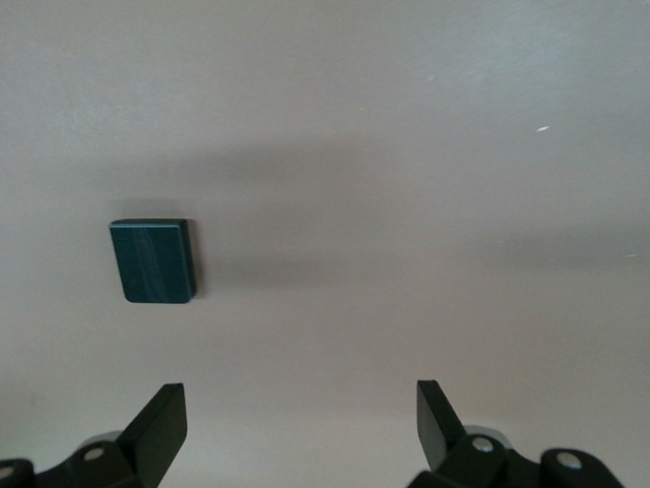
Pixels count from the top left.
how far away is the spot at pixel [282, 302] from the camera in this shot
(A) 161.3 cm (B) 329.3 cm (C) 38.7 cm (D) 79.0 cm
C
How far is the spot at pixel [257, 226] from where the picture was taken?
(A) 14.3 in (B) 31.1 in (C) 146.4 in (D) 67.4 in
A
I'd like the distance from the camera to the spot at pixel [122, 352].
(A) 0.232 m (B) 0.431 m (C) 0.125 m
B
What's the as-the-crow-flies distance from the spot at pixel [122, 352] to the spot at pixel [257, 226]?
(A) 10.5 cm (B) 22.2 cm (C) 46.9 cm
B
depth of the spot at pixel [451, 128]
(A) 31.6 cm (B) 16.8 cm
A
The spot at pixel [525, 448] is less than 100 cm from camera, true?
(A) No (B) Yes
B
